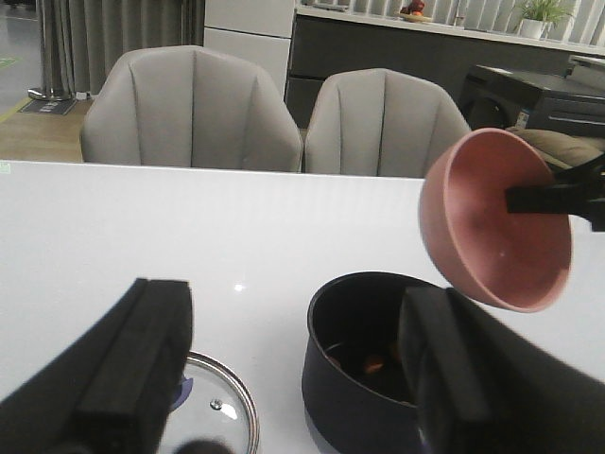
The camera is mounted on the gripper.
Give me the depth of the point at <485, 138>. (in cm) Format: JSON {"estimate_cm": 35.4}
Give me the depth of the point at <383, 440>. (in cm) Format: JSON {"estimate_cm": 34.4}
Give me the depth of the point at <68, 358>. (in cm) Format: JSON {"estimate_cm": 7.6}
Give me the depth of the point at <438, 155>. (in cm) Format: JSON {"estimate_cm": 124.0}
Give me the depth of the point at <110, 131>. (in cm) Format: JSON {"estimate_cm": 99.4}
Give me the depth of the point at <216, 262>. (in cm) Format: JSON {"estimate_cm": 61.1}
